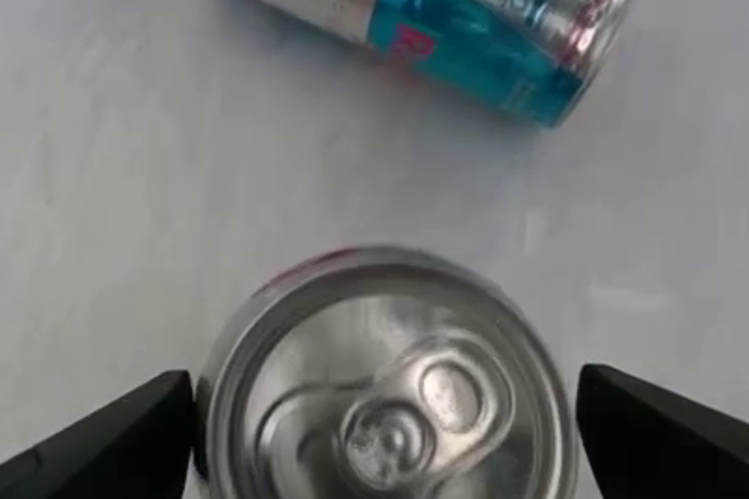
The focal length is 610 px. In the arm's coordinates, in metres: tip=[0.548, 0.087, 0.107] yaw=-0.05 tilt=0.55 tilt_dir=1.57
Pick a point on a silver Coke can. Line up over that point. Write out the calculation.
Silver Coke can: at (385, 453)
Spot straight below the gripper: (383, 407)
Gap right in the image ≈ -0.001 m
Gap up in the image ≈ -0.007 m
Image right, in the arm's axes = (cos(yaw), sin(yaw)) = (cos(-0.05), sin(-0.05)) = (0.999, -0.050)
Image up, in the arm's axes = (-sin(yaw), cos(yaw)) = (0.050, 0.999)
Move = gap right × image right + gap up × image up = -0.001 × (0.999, -0.050) + (-0.007) × (0.050, 0.999) = (-0.001, -0.007) m
Target = tip + move = (0.548, 0.087) + (-0.001, -0.007) = (0.547, 0.080) m
Distance to move = √((-0.001)² + (-0.007)²) = 0.007 m
Lined up to begin with (within 0.02 m)? 0.007 < 0.02, so yes
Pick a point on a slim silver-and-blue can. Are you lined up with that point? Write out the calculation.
Slim silver-and-blue can: at (501, 30)
Spot straight below the gripper: (383, 407)
Gap right in the image ≈ 0.040 m
Gap up in the image ≈ 0.110 m
Image right, in the arm's axes = (cos(yaw), sin(yaw)) = (cos(-0.05), sin(-0.05)) = (0.999, -0.050)
Image up, in the arm's axes = (-sin(yaw), cos(yaw)) = (0.050, 0.999)
Move = gap right × image right + gap up × image up = 0.040 × (0.999, -0.050) + 0.110 × (0.050, 0.999) = (0.045, 0.108) m
Target = tip + move = (0.548, 0.087) + (0.045, 0.108) = (0.593, 0.195) m
Distance to move = √(0.045² + 0.108²) = 0.117 m
Lined up (within 0.02 m)? 0.117 ≥ 0.02, so no
